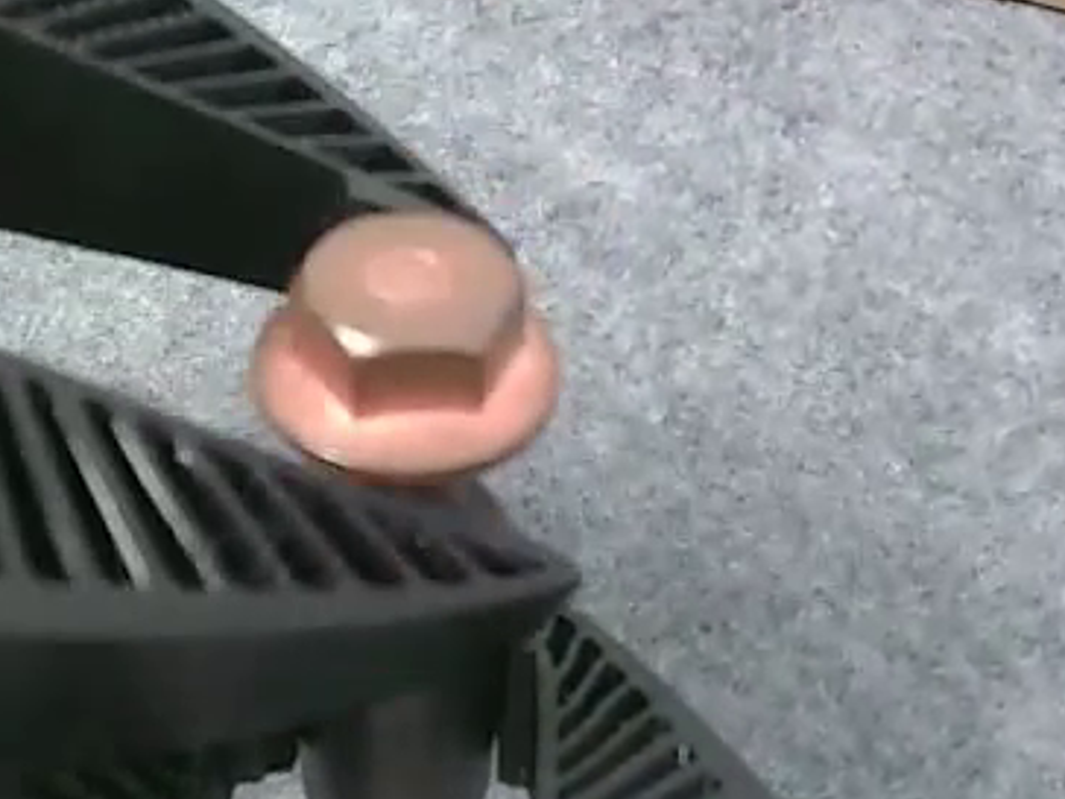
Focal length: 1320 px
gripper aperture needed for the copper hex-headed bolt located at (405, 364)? 0.020 metres
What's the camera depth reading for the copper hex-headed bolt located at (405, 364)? 0.082 metres
